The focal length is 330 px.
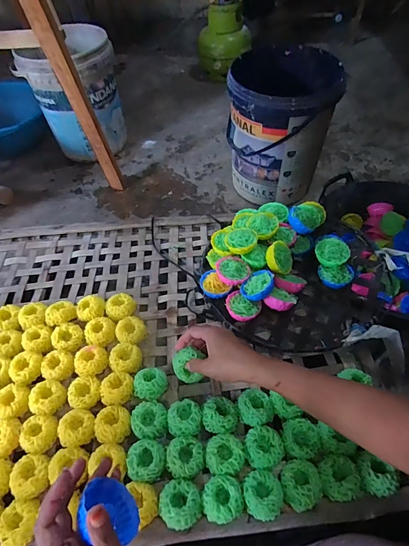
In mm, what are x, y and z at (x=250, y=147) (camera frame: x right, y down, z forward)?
(129, -355, 942)

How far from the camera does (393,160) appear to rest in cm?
118.6

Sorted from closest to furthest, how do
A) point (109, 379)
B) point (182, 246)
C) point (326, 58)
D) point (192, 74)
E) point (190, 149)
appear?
point (109, 379)
point (182, 246)
point (326, 58)
point (190, 149)
point (192, 74)

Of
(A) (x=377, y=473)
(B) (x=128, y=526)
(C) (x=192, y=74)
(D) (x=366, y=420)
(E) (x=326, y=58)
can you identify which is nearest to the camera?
(B) (x=128, y=526)

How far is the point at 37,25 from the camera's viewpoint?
31.36 inches

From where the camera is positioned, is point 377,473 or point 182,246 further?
point 182,246

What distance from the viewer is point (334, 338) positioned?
562 millimetres

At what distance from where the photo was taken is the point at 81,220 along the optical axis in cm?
111.9

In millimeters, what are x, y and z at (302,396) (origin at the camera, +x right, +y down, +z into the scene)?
(118, 148, 400)

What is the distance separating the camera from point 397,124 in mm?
1299

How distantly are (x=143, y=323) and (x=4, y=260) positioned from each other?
36.9cm

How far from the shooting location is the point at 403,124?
51.07 inches

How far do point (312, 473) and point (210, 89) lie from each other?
1651 millimetres

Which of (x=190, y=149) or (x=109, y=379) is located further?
(x=190, y=149)

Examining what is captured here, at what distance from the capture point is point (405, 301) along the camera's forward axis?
0.740 m

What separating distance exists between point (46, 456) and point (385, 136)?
143.6 cm

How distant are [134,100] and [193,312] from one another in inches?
53.70

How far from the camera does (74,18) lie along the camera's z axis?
6.964 ft

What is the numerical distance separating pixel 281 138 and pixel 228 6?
1.000 meters

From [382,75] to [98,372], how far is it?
5.138ft

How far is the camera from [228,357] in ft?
1.455

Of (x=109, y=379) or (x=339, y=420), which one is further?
(x=109, y=379)

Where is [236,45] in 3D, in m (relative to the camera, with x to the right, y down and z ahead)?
(0.148, -1.045, 1.533)
